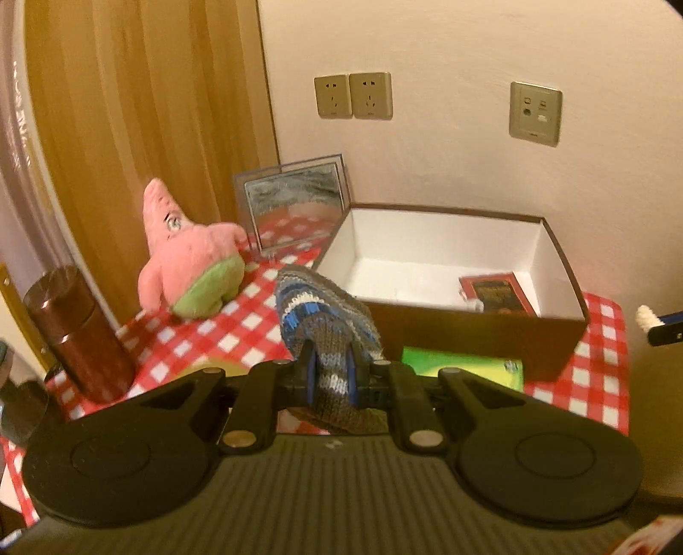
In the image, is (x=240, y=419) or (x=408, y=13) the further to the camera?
(x=408, y=13)

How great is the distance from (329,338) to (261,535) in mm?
111

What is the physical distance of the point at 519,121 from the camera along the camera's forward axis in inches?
15.30

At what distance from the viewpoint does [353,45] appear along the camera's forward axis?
1.571ft

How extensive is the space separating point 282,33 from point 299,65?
0.300 ft

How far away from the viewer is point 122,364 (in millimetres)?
382

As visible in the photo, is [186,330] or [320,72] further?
[320,72]

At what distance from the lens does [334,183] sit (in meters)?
0.62

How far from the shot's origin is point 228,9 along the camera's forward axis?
46.8 cm

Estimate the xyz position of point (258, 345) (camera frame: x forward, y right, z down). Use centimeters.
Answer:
(45.0, -10.9, 10.9)

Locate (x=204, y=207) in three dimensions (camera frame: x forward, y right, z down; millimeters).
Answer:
(605, -264, -129)

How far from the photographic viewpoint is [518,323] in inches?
11.27

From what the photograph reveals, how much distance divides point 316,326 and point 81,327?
0.36 metres

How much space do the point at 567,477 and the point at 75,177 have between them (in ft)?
1.95

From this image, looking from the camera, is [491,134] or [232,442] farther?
[491,134]

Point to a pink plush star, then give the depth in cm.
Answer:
(190,254), 45.5 cm

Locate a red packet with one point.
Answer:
(497, 295)

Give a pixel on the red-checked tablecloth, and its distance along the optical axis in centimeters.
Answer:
(222, 333), 47.3 centimeters

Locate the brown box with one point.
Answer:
(477, 329)

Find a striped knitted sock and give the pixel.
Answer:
[322, 325]

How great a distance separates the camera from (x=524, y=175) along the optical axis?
0.43 meters

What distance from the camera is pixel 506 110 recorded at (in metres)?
0.40

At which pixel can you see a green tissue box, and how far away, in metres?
(486,367), 0.279 metres
